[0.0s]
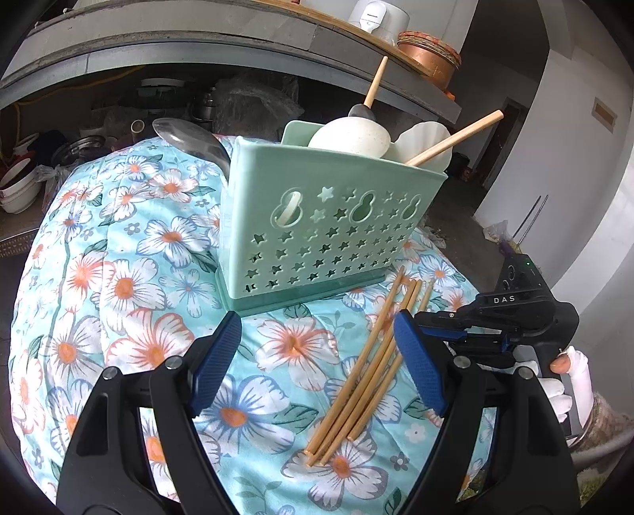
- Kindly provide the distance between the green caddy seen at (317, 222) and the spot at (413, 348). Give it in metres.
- 0.100 m
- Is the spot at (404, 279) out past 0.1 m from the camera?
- Yes
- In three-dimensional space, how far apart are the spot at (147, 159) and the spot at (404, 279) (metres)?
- 0.389 m
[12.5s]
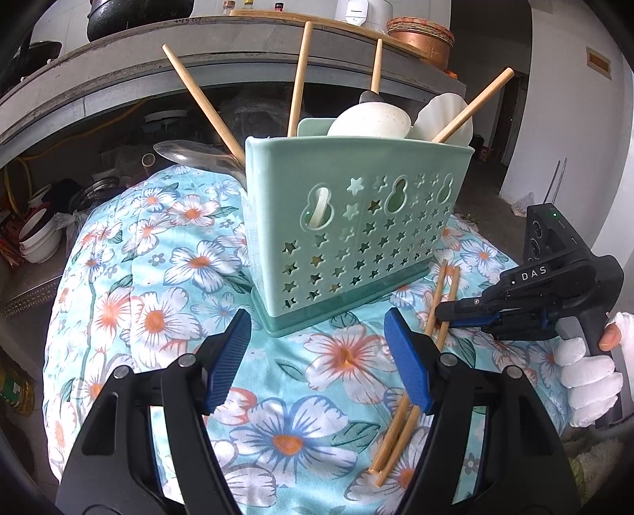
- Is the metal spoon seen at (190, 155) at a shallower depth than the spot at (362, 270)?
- Yes
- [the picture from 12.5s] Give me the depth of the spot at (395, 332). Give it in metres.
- 0.101 m
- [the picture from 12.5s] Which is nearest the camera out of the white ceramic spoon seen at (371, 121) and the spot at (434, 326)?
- The white ceramic spoon seen at (371, 121)
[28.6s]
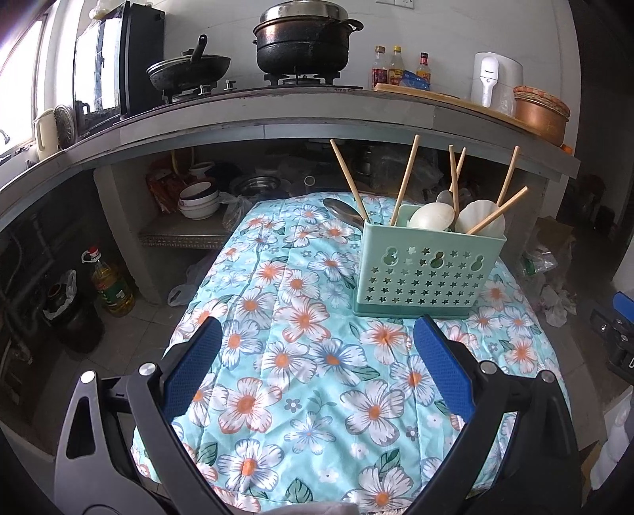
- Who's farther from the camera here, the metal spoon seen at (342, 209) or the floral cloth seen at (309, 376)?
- The metal spoon
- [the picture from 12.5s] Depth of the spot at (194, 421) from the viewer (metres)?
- 0.048 m
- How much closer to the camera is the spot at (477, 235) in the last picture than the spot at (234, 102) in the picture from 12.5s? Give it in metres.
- 0.217 m
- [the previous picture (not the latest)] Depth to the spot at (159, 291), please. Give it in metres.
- 0.166 m
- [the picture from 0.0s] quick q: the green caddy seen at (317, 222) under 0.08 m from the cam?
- No
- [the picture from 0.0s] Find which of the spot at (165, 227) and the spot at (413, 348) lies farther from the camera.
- The spot at (165, 227)
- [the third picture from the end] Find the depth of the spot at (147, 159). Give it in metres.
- 0.267 m
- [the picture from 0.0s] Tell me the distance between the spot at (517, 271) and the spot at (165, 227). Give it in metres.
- 0.371 m
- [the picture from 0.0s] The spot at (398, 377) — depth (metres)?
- 0.184 m
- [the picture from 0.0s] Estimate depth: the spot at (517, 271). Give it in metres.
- 0.202 m
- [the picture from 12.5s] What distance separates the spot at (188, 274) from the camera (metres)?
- 0.189 m
